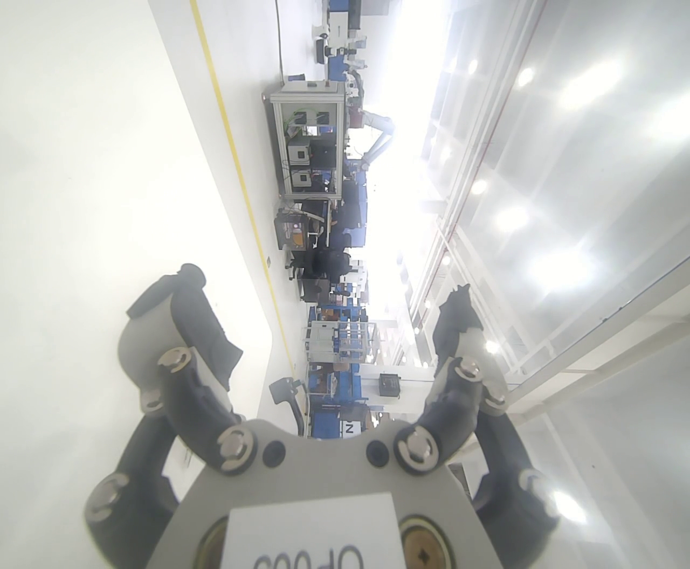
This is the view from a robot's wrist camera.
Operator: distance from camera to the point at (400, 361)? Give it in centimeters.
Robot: 652.0 cm
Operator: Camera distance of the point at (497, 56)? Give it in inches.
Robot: 176.6 in
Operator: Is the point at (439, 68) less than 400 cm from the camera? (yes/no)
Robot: no
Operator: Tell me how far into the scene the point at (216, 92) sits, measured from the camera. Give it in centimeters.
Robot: 167.7 cm
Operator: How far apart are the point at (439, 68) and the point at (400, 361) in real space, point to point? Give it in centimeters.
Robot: 731.3 cm
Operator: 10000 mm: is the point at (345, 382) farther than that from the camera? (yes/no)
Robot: no
